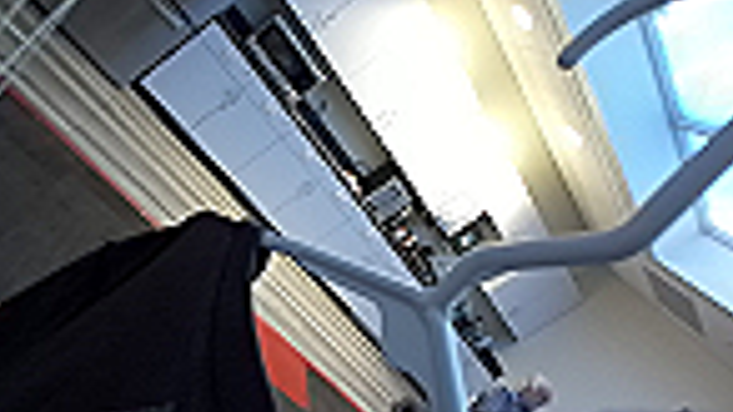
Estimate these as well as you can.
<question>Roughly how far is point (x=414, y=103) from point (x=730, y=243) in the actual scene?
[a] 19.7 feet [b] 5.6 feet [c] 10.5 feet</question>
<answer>[c]</answer>
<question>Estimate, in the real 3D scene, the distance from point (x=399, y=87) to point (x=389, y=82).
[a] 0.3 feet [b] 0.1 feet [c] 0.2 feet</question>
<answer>[a]</answer>
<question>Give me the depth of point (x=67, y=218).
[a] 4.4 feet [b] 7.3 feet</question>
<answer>[b]</answer>
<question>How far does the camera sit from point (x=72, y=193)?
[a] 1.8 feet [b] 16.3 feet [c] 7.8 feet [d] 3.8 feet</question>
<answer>[c]</answer>
